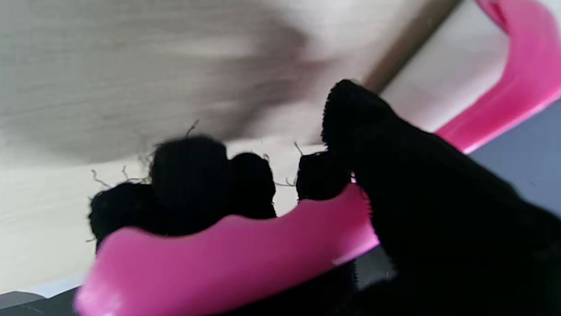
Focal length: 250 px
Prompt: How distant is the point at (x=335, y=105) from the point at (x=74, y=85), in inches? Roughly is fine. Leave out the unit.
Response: 4

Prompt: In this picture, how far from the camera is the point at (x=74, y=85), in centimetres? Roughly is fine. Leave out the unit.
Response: 8

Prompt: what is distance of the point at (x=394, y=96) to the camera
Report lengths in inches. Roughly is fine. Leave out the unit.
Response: 5

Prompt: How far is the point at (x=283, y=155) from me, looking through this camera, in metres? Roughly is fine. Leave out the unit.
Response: 0.17

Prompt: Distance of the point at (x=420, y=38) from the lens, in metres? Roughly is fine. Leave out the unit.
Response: 0.12

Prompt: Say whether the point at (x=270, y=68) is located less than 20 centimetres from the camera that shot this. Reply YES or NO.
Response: YES

